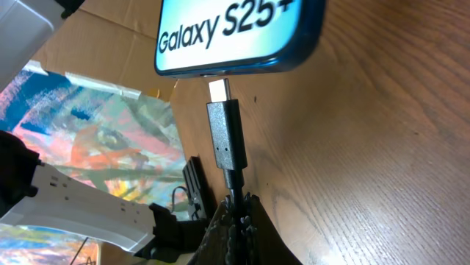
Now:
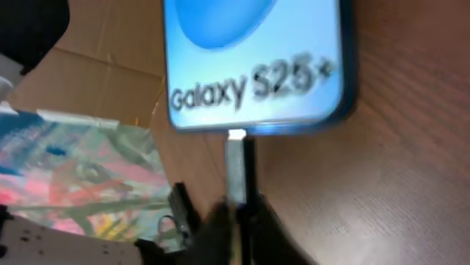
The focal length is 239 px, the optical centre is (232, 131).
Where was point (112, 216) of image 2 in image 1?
[127, 183]
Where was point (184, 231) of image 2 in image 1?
[197, 203]
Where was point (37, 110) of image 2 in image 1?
[66, 73]
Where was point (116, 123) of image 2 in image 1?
[138, 93]
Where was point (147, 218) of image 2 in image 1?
[160, 190]
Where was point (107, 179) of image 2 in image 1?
[125, 148]
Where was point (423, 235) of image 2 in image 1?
[448, 231]
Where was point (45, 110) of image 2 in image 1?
[72, 74]
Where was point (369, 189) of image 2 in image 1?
[393, 179]
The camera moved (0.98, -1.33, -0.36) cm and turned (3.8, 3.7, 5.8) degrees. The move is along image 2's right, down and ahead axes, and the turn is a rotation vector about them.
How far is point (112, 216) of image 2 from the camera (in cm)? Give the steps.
Match in image 1: (127, 183)
Lens distortion: small
Corrected for the turn = (127, 183) rotated by (-3.8, -3.7, -5.8) degrees = (113, 214)
Disparity in y = 214 - 216 = -2 px, too small to triangulate
Depth ≈ 113.3 cm
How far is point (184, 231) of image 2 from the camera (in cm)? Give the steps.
Match in image 1: (197, 203)
Lens distortion: small
Corrected for the turn = (197, 203) rotated by (-3.8, -3.7, -5.8) degrees = (189, 226)
Disparity in x = 189 - 184 = 5 px, too small to triangulate
Depth ≈ 53.1 cm
